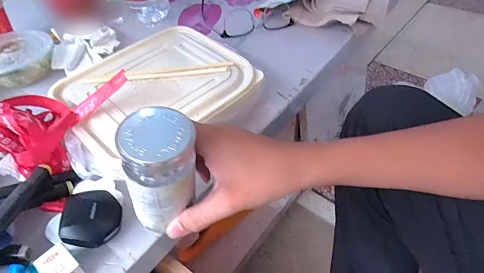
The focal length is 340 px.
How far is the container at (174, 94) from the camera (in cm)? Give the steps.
Edge pixels: (75, 134), (261, 71)
Actual size ≈ 25.9 cm
Size in the image = sqrt((261 - 75)^2 + (134 - 71)^2) = 196 px
Distance from the camera = focal length * actual size / size in the image = 340 * 25.9 / 196 = 44.9 cm
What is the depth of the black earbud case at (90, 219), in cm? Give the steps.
Edge pixels: (59, 220), (121, 220)
Actual size ≈ 5.9 cm
Size in the image = 121 - 59 = 62 px
Distance from the camera = focal length * actual size / size in the image = 340 * 5.9 / 62 = 32.4 cm
